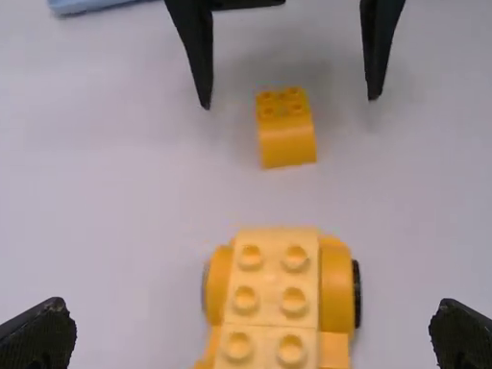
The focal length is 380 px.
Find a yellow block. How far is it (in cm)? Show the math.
Pixel: (285, 132)
Edges: (257, 130), (312, 124)
Size in pixels = sqrt((312 - 257)^2 + (130 - 124)^2) = 55 px
True size: about 3.1 cm
Distance from the camera = focal length * true size / size in pixels = 380 * 3.1 / 55 = 21.4 cm
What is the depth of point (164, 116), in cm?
27.7
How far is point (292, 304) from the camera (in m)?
0.123
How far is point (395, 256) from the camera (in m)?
0.173
